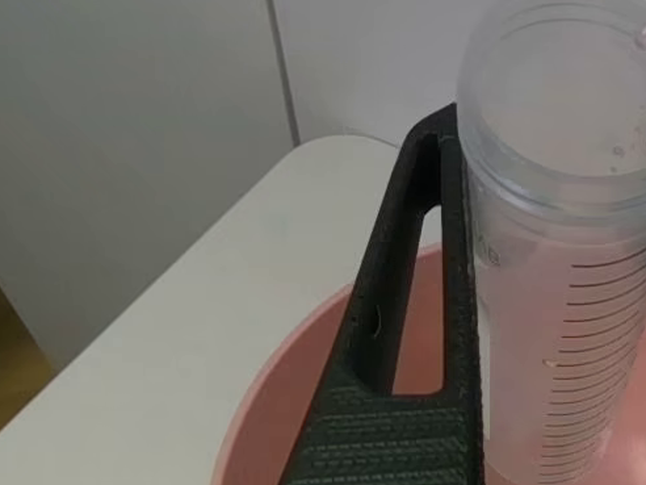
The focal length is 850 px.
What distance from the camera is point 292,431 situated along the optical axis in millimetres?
223

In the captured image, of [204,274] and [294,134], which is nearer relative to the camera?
[204,274]

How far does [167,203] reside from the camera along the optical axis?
545 mm

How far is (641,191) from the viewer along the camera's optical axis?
0.316 ft

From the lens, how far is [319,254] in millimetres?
346

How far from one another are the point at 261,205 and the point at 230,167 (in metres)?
0.105

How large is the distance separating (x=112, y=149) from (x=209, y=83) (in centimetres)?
13.3

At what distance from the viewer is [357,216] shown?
14.00 inches

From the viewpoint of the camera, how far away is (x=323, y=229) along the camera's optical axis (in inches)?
13.92

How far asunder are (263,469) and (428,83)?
17.3cm

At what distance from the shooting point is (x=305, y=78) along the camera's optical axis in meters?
0.373

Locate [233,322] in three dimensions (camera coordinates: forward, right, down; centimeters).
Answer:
(33.2, -3.1, 2.9)

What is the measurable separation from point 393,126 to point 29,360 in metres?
1.050

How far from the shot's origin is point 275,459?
0.714 feet

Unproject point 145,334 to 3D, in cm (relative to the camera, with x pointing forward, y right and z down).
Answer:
(33.4, -6.3, 3.3)

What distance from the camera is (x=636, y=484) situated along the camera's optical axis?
0.243m

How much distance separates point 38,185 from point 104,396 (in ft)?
1.181

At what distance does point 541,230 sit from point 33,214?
63.9 cm

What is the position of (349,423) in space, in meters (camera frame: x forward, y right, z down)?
(0.079, 0.003, 0.016)
